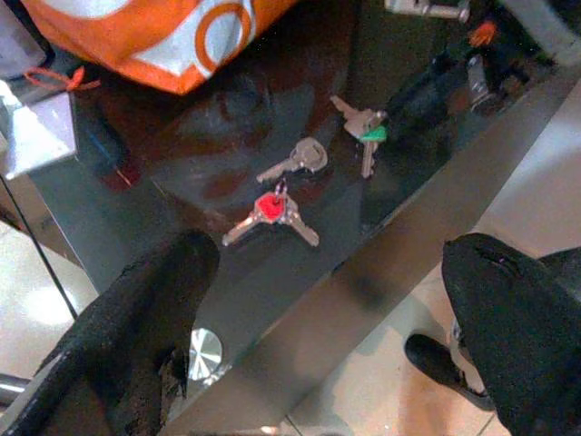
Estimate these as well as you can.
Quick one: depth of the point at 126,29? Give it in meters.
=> about 0.268 meters
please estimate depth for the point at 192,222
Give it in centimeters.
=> about 26.5 centimeters
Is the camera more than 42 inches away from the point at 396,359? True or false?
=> false
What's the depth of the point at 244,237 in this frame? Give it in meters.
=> about 0.254 meters
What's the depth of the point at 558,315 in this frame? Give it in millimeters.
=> about 65 millimeters
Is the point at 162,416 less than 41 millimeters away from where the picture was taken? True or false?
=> false
